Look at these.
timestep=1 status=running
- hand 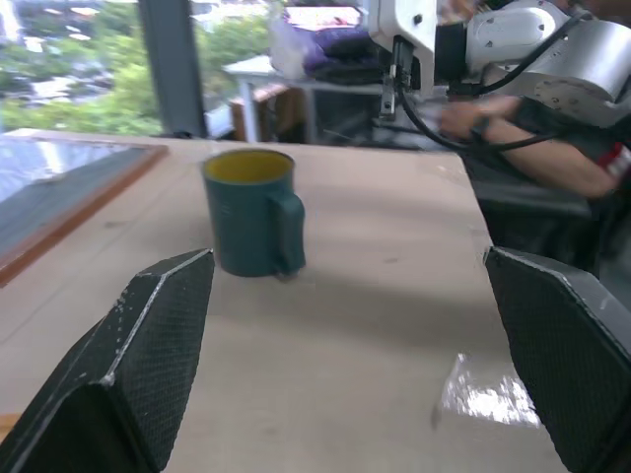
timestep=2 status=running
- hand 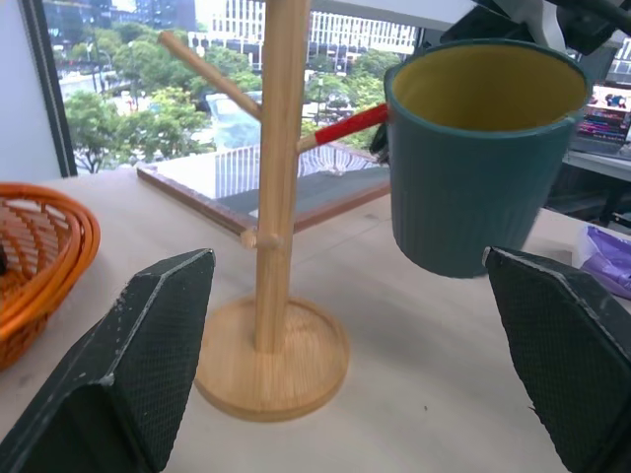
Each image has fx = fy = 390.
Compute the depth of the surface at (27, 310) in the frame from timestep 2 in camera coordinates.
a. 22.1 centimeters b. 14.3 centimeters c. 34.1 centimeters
a.
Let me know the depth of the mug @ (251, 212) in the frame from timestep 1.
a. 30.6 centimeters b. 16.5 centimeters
a.
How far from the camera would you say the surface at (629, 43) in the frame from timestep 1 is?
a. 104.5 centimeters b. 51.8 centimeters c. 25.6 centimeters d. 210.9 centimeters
c.
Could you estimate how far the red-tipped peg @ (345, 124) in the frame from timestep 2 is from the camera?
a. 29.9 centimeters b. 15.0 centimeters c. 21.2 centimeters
c.
